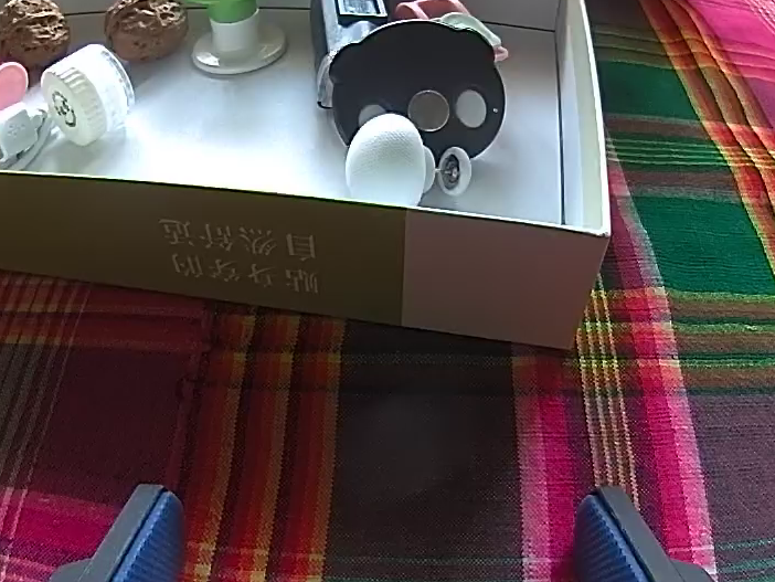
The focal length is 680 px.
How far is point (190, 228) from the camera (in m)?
0.13
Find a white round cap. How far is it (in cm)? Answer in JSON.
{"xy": [87, 93], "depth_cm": 17.4}
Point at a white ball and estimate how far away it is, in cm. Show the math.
Pixel: (388, 159)
Edge pixels: (346, 155), (433, 162)
Span in pixels = sqrt((433 - 346)^2 + (162 - 155)^2) = 87 px
Actual span: about 2.0 cm
Depth = focal length * actual span / span in pixels = 680 * 2.0 / 87 = 15.6 cm
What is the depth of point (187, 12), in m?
0.24
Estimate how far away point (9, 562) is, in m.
0.12
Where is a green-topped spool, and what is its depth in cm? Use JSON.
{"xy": [231, 16], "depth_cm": 20.1}
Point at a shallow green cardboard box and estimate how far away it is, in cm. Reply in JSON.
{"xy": [203, 247], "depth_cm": 13.7}
